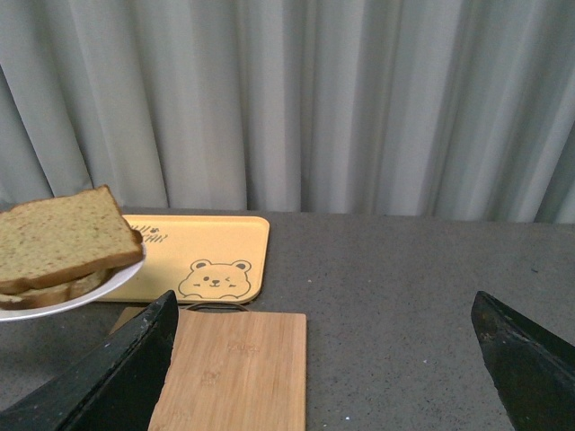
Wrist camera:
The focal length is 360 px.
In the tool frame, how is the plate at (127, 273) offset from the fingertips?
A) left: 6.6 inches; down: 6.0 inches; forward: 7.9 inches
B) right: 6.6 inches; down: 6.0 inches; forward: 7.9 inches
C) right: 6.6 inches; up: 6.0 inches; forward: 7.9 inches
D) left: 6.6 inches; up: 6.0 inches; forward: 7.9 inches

A) left: 6.6 inches; down: 6.0 inches; forward: 7.9 inches

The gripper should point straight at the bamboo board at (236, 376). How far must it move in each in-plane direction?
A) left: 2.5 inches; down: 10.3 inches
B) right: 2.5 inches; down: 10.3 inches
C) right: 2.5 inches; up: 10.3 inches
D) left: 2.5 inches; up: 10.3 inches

A) left: 2.5 inches; down: 10.3 inches

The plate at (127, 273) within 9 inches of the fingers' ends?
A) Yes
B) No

B) No

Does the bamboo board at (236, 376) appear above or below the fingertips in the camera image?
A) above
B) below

B) below

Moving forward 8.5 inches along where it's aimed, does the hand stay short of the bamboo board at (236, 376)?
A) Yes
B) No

B) No

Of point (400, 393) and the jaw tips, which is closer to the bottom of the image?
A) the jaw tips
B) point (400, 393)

B) point (400, 393)

